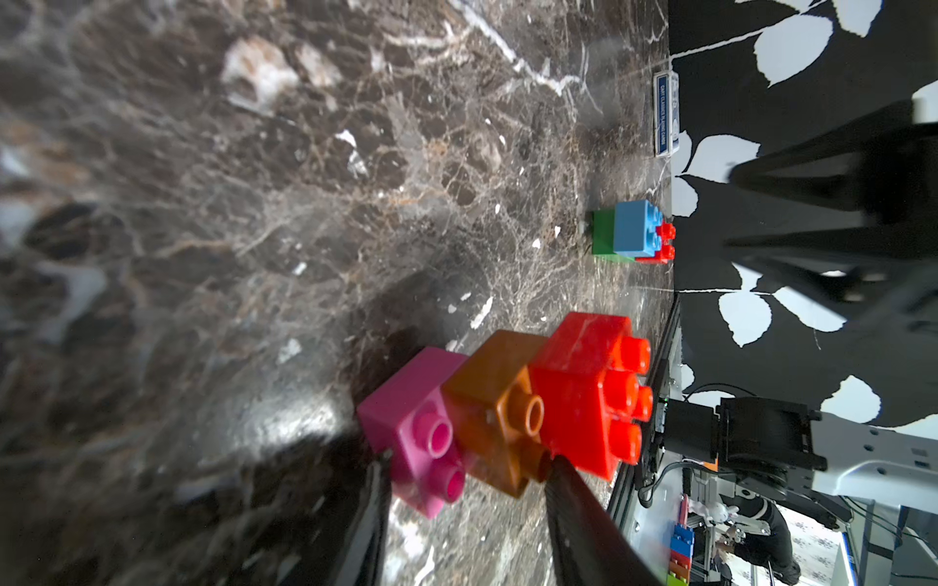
The straight-line distance between the gripper tips and the pink brick at (402, 413) is 2.5 cm.
